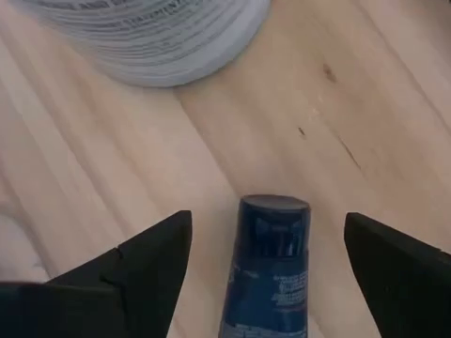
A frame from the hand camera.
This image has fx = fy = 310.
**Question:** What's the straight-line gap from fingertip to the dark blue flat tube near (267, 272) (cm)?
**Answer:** 1.9 cm

